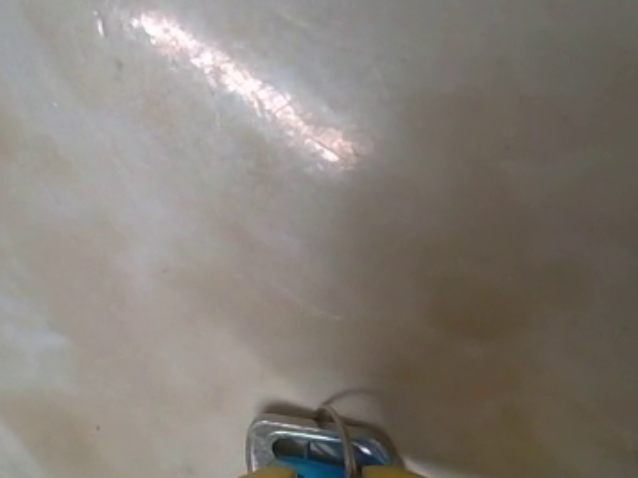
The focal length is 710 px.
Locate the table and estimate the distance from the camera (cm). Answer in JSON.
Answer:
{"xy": [506, 120], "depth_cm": 7.1}

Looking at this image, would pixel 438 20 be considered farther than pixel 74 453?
No

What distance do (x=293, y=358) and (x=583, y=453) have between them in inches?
1.56

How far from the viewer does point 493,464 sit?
9.4cm

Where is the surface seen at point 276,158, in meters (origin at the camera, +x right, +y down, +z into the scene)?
(-0.005, -0.010, 0.084)

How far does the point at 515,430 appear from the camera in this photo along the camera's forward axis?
8.9cm

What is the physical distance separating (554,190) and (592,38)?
0.016m

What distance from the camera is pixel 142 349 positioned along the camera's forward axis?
0.111m

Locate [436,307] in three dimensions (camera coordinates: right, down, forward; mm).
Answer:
(14, 8, 85)

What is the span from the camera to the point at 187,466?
0.398ft

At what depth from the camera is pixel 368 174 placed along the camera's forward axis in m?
0.080

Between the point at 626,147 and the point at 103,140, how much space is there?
6.4 centimetres

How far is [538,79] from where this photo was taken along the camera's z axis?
0.222 ft

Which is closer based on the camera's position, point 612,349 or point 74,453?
point 612,349

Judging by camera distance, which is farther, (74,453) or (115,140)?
(74,453)

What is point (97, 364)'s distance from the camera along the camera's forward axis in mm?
117

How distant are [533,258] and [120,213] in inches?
2.19

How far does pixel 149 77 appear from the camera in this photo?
0.085 metres
